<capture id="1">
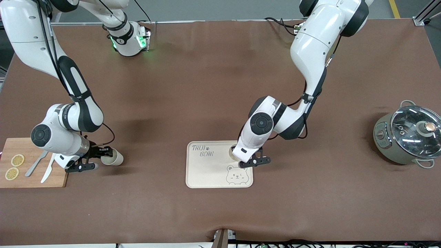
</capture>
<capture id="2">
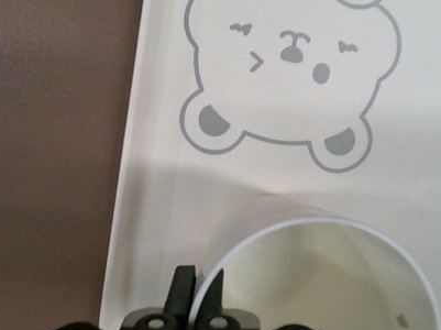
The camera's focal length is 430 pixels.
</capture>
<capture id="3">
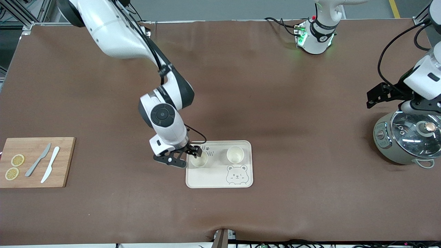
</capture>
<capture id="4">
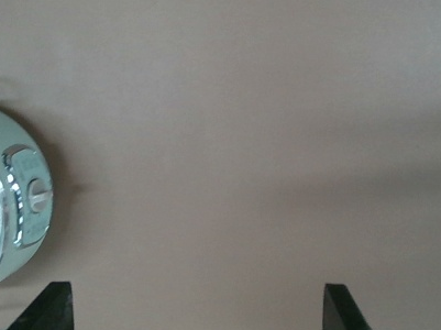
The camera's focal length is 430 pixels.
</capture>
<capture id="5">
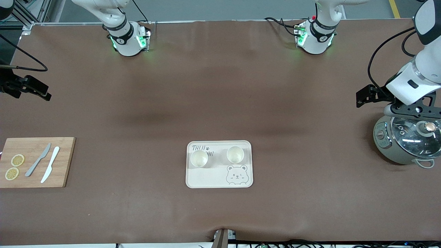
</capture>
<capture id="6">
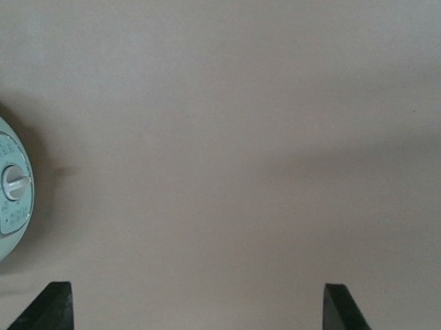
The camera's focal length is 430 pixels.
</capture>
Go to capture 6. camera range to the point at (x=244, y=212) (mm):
572
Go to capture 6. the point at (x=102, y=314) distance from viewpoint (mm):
610
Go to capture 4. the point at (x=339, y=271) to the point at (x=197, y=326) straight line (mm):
215
